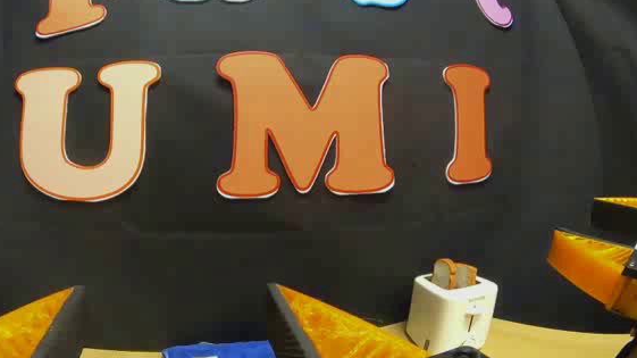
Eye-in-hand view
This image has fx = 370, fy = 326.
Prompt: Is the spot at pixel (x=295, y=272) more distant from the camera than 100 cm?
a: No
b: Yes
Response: a

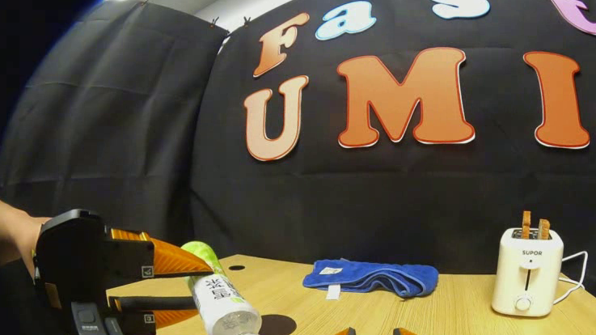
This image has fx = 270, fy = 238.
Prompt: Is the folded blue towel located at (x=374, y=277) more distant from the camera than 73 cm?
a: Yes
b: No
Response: b

